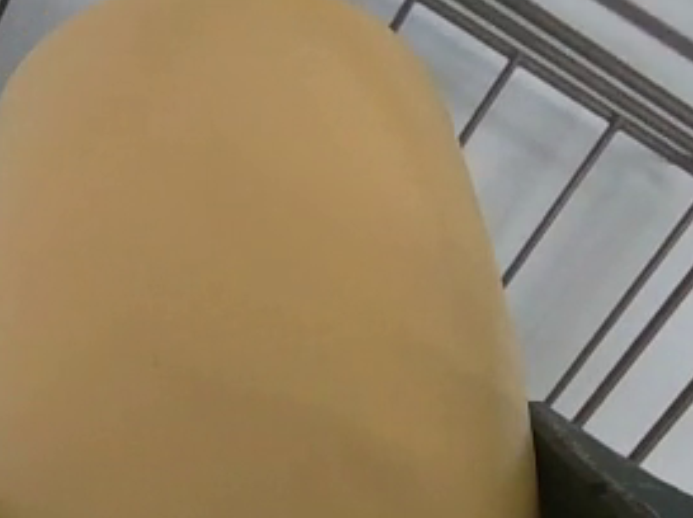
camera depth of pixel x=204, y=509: 9.0 cm
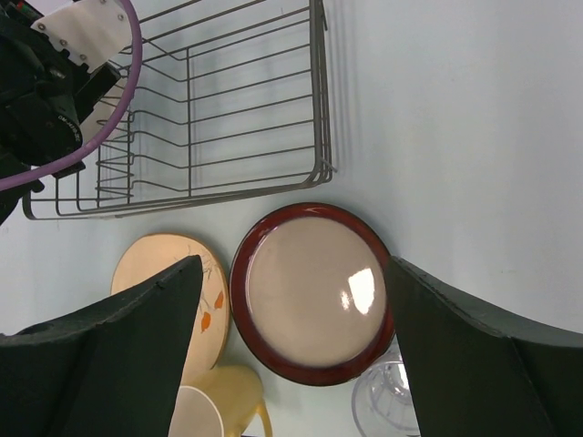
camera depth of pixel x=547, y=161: 33.4 cm
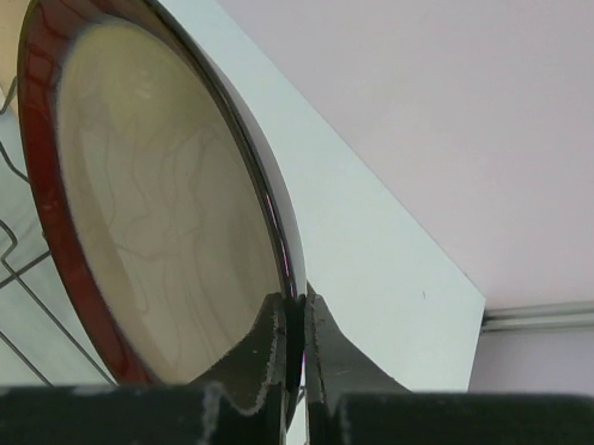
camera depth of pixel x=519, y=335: 71.8 cm
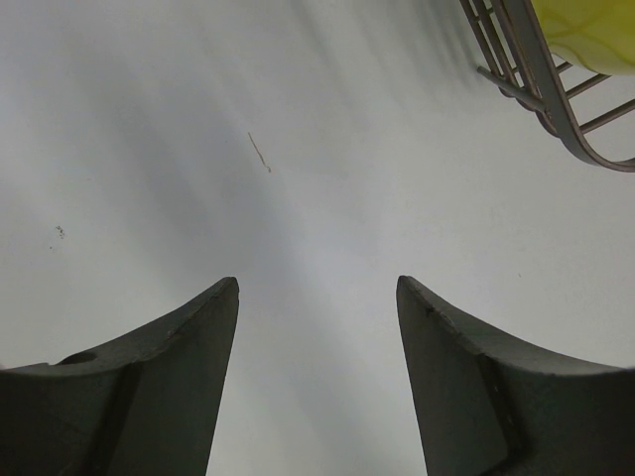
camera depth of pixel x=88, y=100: 22.1 cm
